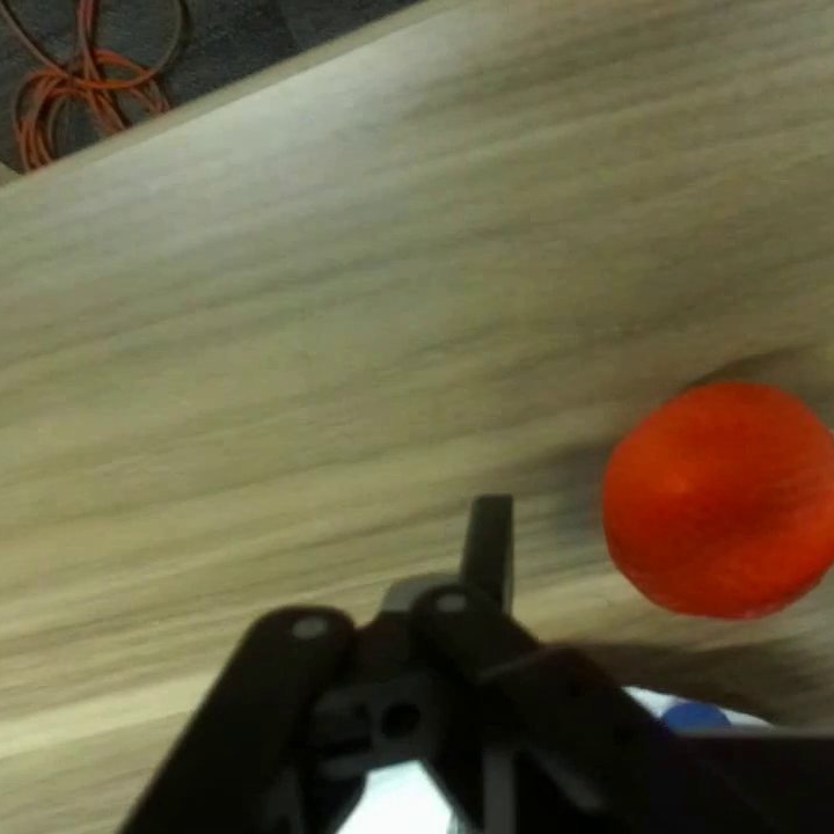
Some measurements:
1. Estimate the distance between the camera and the red-orange ball.
13.5 centimeters.
2. How much jaw opening does the red-orange ball require?
4.3 centimeters.
